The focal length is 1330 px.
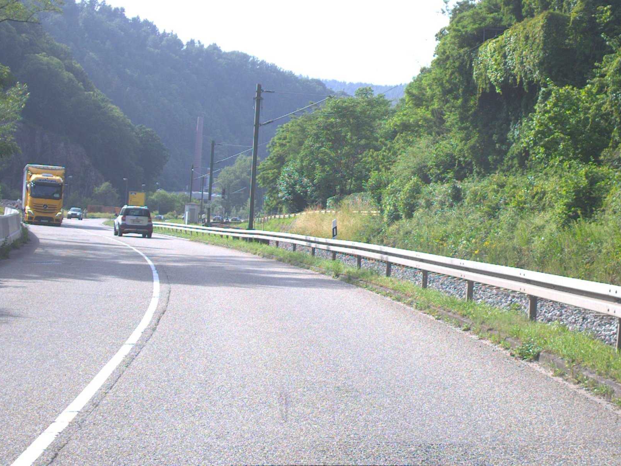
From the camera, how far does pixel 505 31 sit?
199ft

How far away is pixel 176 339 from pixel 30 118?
42462 millimetres

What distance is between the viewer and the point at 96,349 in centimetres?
1446

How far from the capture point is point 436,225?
178 feet

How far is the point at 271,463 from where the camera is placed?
8.12 metres

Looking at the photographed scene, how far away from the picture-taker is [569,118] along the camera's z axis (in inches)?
1788

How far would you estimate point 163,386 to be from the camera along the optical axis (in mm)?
11509

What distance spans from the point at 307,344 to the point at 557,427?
20.3 feet

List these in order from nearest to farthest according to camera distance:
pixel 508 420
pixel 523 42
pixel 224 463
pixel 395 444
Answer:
pixel 224 463, pixel 395 444, pixel 508 420, pixel 523 42

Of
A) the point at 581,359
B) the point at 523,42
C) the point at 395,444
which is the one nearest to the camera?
the point at 395,444

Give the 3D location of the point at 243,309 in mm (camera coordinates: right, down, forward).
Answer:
(-1031, 1177, 20547)

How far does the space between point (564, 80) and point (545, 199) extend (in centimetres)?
1134

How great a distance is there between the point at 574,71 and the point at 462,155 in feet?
60.5

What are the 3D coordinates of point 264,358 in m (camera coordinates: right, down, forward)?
(-0.48, 1.30, 13.91)

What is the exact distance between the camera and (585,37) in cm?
4960

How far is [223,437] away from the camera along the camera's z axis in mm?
9053

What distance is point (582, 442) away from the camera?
29.5 ft

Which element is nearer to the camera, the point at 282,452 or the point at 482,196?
the point at 282,452

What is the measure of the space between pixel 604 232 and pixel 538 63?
18.4m

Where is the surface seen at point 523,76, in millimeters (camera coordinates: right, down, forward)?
(8813, -6411, 54870)

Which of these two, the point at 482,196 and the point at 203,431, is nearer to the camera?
the point at 203,431

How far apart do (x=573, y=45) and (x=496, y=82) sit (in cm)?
943

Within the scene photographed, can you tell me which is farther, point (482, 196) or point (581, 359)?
point (482, 196)
